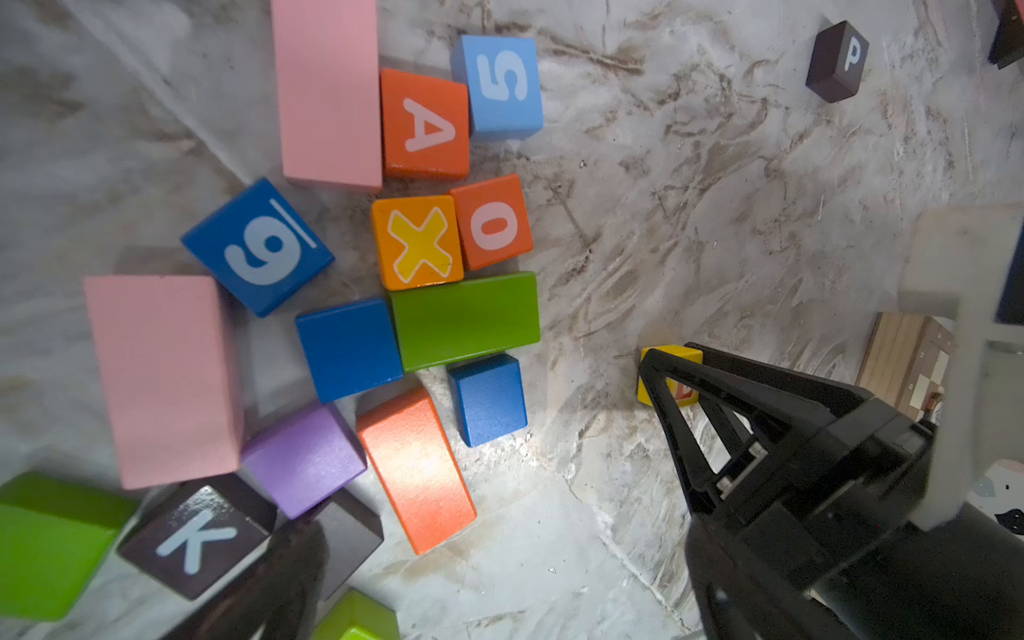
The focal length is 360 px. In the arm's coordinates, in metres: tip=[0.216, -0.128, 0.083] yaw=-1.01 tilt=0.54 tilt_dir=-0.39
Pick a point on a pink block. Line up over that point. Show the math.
Pink block: at (161, 329)
Going straight down, the gripper lands at: (443, 444)
Gap right in the picture ≈ -0.082 m
Gap up in the picture ≈ 0.050 m
Picture right, in the arm's axes = (cos(yaw), sin(yaw)) = (cos(-1.01), sin(-1.01)) = (0.532, -0.847)
Picture up, in the arm's axes = (-sin(yaw), cos(yaw)) = (0.847, 0.532)
Move = gap right × picture right + gap up × picture up = -0.082 × (0.532, -0.847) + 0.050 × (0.847, 0.532) = (-0.001, 0.096) m
Goal = tip + move = (0.216, -0.128) + (-0.001, 0.096) = (0.215, -0.032) m
Length of the move = √((-0.001)² + 0.096²) = 0.096 m
Lined up before the move (within 0.02 m)? 0.096 ≥ 0.02, so no
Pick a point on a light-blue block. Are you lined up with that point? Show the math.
Light-blue block: at (492, 61)
Going straight down, the gripper lands at: (443, 444)
Gap right in the picture ≈ 0.022 m
Gap up in the picture ≈ 0.135 m
Picture right, in the arm's axes = (cos(yaw), sin(yaw)) = (cos(-1.01), sin(-1.01)) = (0.532, -0.847)
Picture up, in the arm's axes = (-sin(yaw), cos(yaw)) = (0.847, 0.532)
Move = gap right × picture right + gap up × picture up = 0.022 × (0.532, -0.847) + 0.135 × (0.847, 0.532) = (0.126, 0.053) m
Goal = tip + move = (0.216, -0.128) + (0.126, 0.053) = (0.342, -0.075) m
Length of the move = √(0.126² + 0.053²) = 0.137 m
Lined up (within 0.02 m)? 0.137 ≥ 0.02, so no
